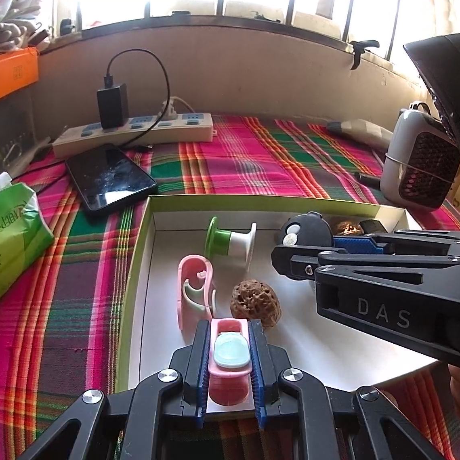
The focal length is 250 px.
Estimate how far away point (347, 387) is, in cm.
12.6
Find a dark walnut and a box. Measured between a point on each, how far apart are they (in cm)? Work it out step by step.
Dark walnut: pixel (254, 299), depth ≈ 13.3 cm
Box: pixel (346, 358), depth ≈ 13.9 cm
Gap in the image plane ≈ 7.4 cm
Depth gap = 13.9 - 13.3 = 0.6 cm
Distance = sqrt(gap in the image plane^2 + depth gap^2) = sqrt(7.4^2 + 0.6^2) = 7.4 cm
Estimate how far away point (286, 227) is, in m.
0.17
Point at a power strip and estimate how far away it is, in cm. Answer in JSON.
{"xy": [189, 126], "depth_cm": 31.1}
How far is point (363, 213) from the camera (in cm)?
20.0
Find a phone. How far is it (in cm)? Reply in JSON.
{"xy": [108, 181], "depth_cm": 23.3}
